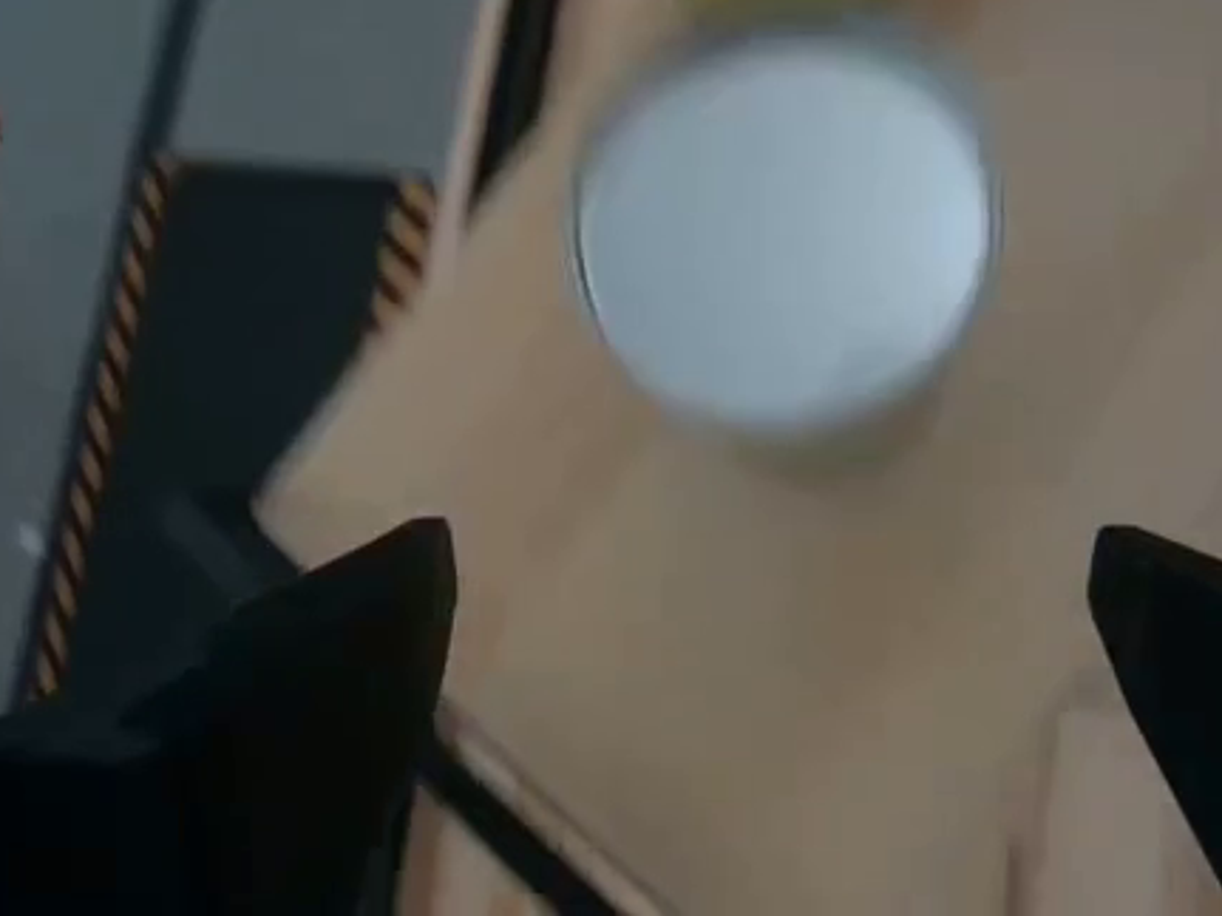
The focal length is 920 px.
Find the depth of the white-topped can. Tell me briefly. 5.5 in, roughly.
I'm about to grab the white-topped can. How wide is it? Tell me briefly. Just about 2.5 in.
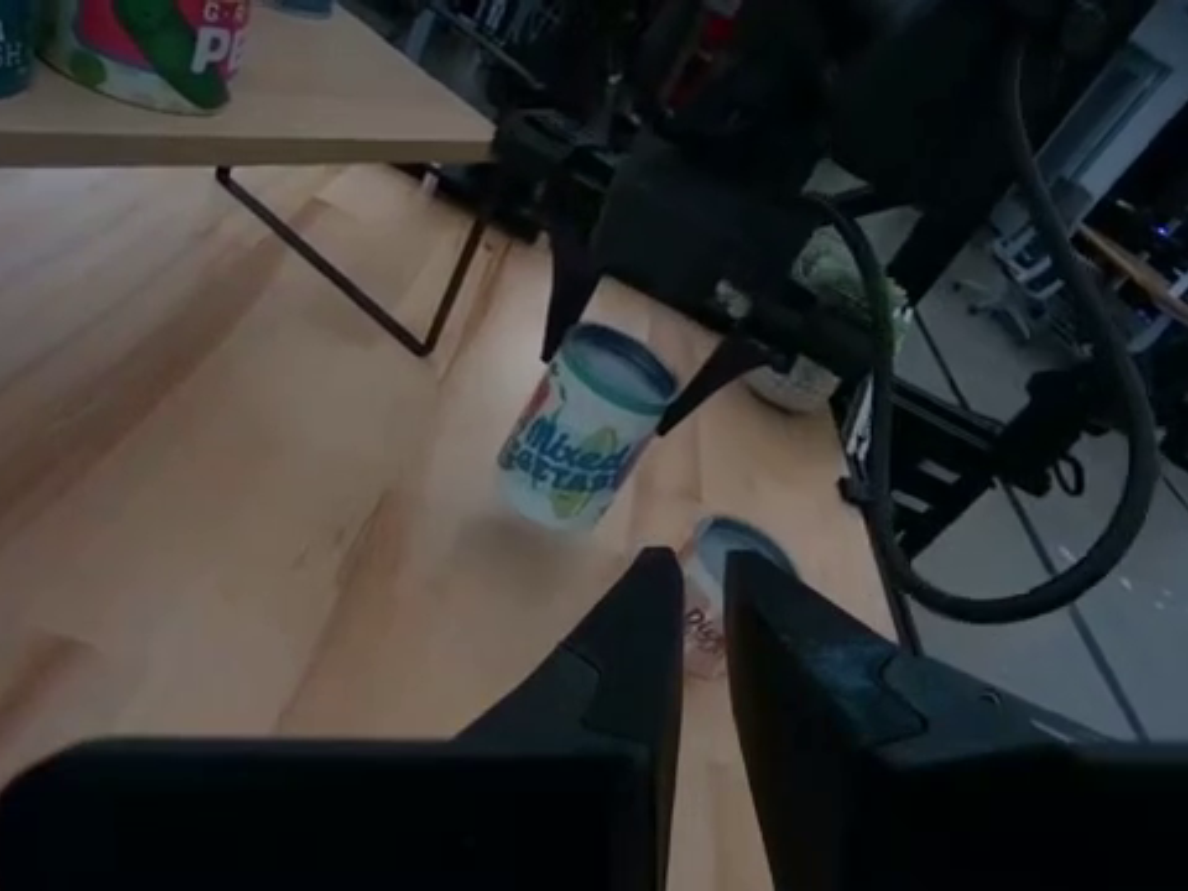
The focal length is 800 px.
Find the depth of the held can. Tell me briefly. 14.4 in, roughly.
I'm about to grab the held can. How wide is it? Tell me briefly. Just about 2.2 in.
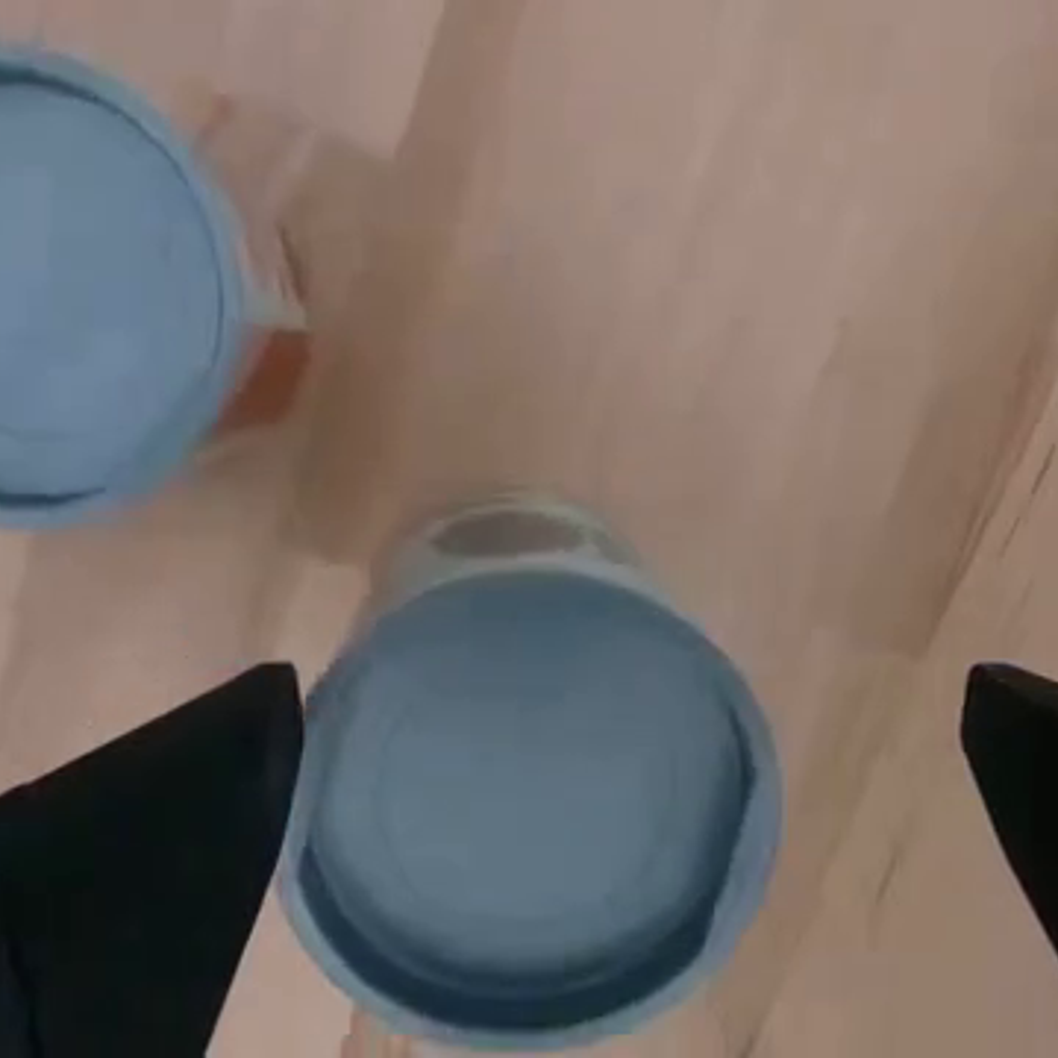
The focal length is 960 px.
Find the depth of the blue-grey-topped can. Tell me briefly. 4.9 in, roughly.
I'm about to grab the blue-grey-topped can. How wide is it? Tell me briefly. Just about 2.5 in.
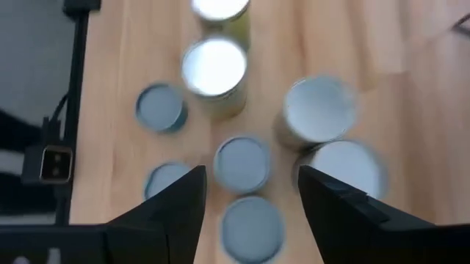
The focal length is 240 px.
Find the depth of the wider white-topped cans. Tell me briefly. 9.5 in, roughly.
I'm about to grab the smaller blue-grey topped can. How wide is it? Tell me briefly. Just about 2.4 in.
